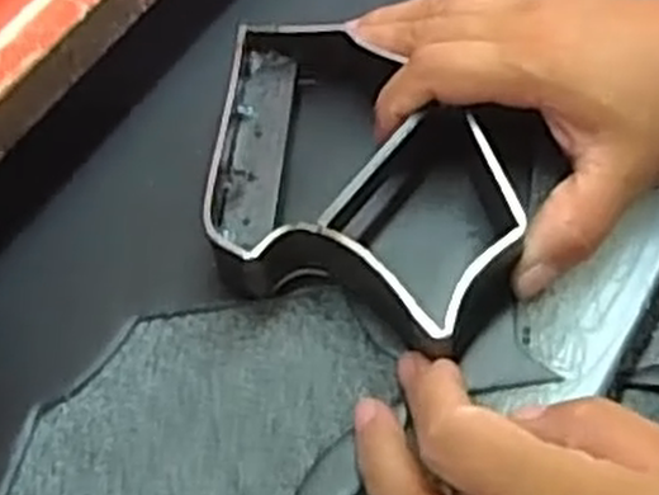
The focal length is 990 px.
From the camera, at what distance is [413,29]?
39.2 centimetres

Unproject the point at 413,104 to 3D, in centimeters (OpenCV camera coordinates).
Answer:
(3.2, -5.3, 36.4)

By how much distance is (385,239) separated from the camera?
0.376 m

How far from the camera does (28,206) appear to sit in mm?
402

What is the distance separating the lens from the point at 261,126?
0.390m

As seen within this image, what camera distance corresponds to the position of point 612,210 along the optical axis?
1.146 ft

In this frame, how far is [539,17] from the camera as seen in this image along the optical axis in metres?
0.366

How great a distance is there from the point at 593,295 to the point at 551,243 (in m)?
0.028

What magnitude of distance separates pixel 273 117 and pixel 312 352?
0.096m

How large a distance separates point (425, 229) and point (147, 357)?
0.371 ft

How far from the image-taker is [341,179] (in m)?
0.386

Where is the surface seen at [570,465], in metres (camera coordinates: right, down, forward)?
(0.067, 0.059, 0.277)

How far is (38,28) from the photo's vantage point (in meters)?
0.360

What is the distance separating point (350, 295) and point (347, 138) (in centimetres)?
6.7

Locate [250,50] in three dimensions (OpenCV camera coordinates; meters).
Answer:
(-0.032, -0.082, 0.405)

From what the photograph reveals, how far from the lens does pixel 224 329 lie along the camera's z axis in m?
0.369

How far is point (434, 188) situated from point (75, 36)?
14.8cm

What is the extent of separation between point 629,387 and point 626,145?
94mm
